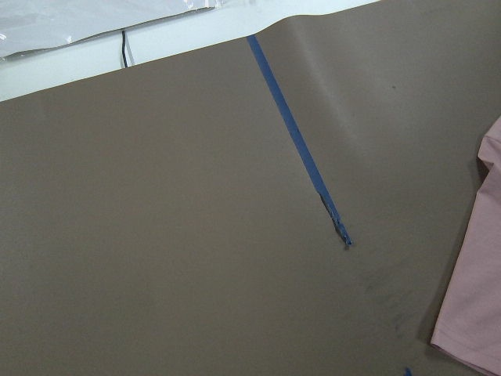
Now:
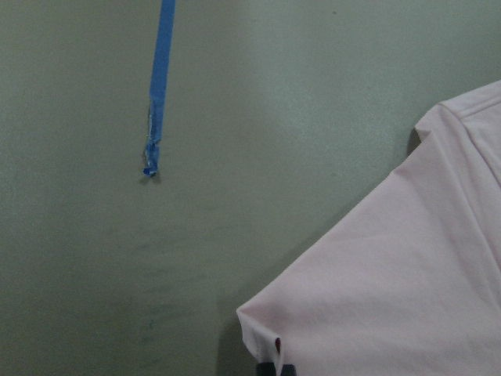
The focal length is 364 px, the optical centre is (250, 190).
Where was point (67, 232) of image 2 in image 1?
[323, 294]
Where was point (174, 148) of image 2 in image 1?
[351, 221]
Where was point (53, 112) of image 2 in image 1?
[267, 222]
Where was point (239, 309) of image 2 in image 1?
[439, 304]
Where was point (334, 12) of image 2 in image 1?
[395, 88]
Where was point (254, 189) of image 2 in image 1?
[409, 230]
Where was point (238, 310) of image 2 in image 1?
[439, 304]
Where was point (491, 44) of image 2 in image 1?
[498, 79]
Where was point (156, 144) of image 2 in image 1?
[339, 222]
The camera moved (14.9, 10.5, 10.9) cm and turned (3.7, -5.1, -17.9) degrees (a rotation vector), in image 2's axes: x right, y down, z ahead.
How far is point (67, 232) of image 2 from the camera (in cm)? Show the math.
Same point in image 1: (323, 294)
Lens distortion: small
Without the rotation = (323, 294) rotated by (-3.7, 5.1, 17.9) degrees = (318, 345)
Parallax in x = 318 - 67 = 251 px
Pixels from centre = 318 - 250 = 68 px
Depth = (focal length * move right - pixels from centre * move ahead) / parallax = (364 * 14.9 - 68 * 10.9) / 251 = (5423.6 - 741.2) / 251 = 4682.4 / 251 = 18.7 cm
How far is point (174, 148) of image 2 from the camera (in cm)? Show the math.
Same point in image 1: (351, 221)
Lens distortion: small
Without the rotation = (351, 221) rotated by (-3.7, 5.1, 17.9) degrees = (369, 282)
Parallax in x = 369 - 174 = 195 px
Pixels from centre = 369 - 250 = 119 px
Depth = (focal length * move right - pixels from centre * move ahead) / parallax = (364 * 14.9 - 119 * 10.9) / 195 = (5423.6 - 1297.1) / 195 = 4126.5 / 195 = 21.2 cm
